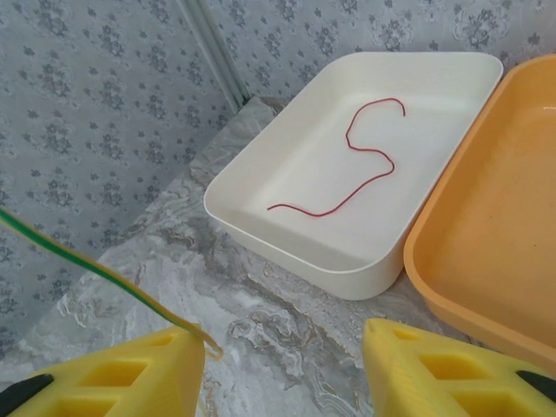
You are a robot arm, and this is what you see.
Q1. From the camera's viewpoint, does the white tray at column 300, row 164 sit closer or farther than the orange tray at column 479, row 252?
A1. farther

Q2. Quick check: does the white tray at column 300, row 164 need to move right to match the stationary gripper's horizontal position?
A2. no

Q3. Which side of the orange tray at column 479, row 252 are the gripper jaws on in the image, right or left?
A3. left

